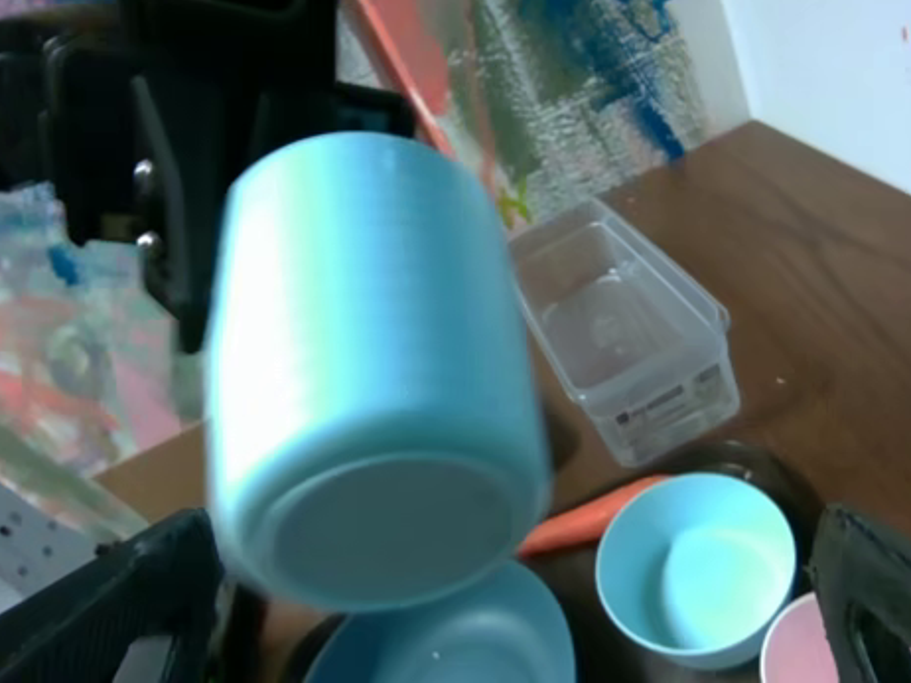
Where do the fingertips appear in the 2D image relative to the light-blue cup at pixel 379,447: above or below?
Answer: below
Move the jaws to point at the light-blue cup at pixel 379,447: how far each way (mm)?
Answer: left: 21, up: 14
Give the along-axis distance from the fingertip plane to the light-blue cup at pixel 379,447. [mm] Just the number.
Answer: 9
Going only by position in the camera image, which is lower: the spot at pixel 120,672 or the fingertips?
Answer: the spot at pixel 120,672
